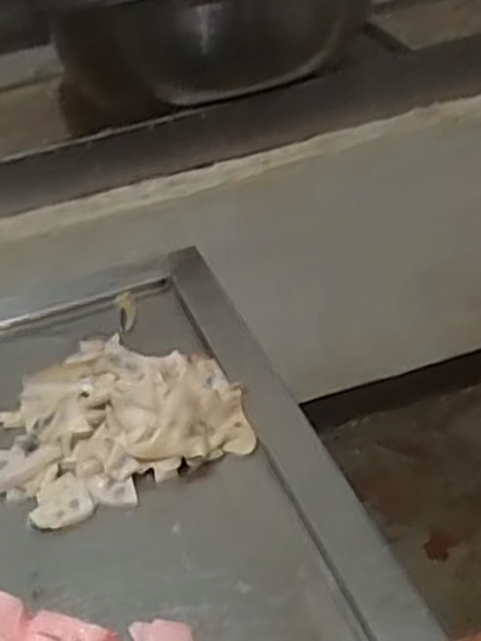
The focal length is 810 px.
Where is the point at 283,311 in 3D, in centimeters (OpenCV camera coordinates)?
(8.9, -1.4, 173.3)

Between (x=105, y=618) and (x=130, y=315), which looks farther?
(x=130, y=315)

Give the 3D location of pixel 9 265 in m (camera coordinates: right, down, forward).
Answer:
(-0.401, -0.091, 1.426)

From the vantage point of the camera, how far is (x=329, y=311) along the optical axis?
70.45 inches

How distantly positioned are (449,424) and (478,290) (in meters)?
0.32

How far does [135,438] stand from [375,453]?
119.5 centimetres

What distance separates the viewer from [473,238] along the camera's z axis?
182.7cm

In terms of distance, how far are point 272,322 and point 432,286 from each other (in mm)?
392

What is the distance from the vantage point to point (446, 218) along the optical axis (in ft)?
5.78

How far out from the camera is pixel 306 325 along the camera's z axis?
178.8 cm

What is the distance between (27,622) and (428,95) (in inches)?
50.64

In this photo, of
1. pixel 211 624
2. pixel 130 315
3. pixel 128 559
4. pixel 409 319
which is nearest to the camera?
pixel 211 624

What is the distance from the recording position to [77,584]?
683 millimetres

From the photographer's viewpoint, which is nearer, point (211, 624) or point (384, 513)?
point (211, 624)

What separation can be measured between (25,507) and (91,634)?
17.7 centimetres

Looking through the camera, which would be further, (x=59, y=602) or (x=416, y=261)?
(x=416, y=261)

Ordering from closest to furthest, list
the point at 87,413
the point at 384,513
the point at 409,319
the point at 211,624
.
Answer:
the point at 211,624 → the point at 87,413 → the point at 384,513 → the point at 409,319

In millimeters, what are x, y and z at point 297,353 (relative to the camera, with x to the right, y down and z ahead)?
(126, 77, 1822)

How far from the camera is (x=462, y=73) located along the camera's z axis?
1.63m

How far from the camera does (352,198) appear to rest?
1.61 meters

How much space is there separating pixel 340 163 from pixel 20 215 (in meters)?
0.58

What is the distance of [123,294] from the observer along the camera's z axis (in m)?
1.02

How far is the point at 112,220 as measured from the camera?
148.7 centimetres
